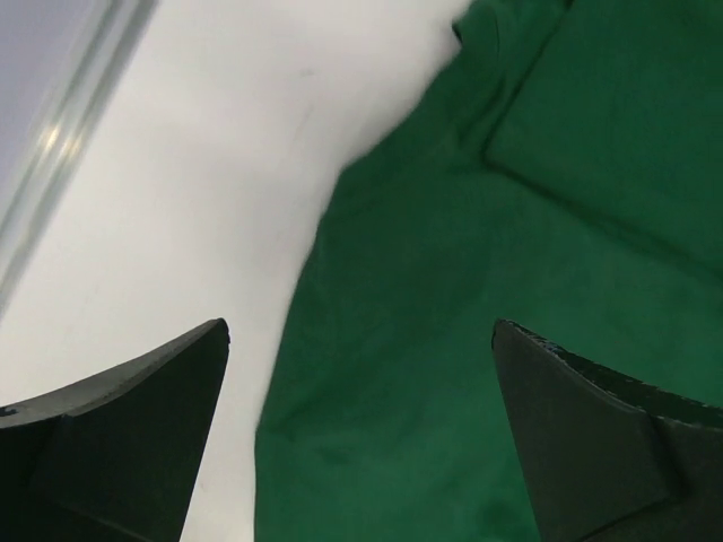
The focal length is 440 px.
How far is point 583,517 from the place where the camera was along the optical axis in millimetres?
88

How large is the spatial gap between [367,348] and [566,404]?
0.610 ft

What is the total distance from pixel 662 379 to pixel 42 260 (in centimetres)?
41.1

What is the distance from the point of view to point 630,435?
0.072 meters

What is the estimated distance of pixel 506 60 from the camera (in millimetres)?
260

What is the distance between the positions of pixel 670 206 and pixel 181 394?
0.291 m

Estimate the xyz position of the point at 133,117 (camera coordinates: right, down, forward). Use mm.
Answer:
(-150, -104, 286)

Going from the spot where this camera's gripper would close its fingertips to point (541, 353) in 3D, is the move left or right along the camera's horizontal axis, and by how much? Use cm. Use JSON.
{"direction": "right", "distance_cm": 4.5}

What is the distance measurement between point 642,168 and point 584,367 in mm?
224

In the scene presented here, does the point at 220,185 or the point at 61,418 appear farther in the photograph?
the point at 220,185

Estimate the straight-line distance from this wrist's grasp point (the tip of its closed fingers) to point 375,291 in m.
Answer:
0.121

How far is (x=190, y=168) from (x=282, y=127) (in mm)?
66

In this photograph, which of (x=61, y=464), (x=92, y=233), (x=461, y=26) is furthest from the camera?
(x=92, y=233)

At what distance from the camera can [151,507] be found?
0.096 metres

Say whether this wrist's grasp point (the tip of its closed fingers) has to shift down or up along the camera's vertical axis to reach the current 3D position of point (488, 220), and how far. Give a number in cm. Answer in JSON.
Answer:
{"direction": "up", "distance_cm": 5.2}

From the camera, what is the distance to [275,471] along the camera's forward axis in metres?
0.289

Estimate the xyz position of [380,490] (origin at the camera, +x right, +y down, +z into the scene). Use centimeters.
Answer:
(1.0, 13.9, 28.8)

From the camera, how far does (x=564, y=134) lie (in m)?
0.266

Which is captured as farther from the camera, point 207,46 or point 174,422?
point 207,46

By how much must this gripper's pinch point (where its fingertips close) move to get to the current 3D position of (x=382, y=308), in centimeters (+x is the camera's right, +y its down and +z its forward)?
(1.3, 0.2, 12.2)

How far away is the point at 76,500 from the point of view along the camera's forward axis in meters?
0.071

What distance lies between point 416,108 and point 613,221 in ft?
0.459

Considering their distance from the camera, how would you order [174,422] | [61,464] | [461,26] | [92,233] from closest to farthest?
[61,464] → [174,422] → [461,26] → [92,233]

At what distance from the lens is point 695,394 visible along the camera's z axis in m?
0.275

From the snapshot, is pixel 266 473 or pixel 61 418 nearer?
pixel 61 418

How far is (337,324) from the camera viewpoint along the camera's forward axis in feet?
0.901

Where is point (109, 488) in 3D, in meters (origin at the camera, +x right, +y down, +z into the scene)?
(-0.047, 0.038, 0.080)
